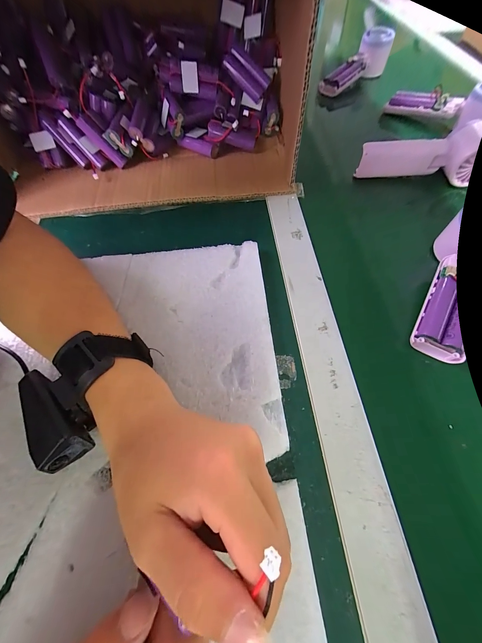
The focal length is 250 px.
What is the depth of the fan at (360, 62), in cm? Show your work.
Edges: (392, 28), (331, 97)
Real span ≈ 18.2 cm
Apparent span = √((392 − 331)² + (97 − 28)²) = 92 px
Depth = focal length × real span / apparent span = 250 × 18.2 / 92 = 49.5 cm
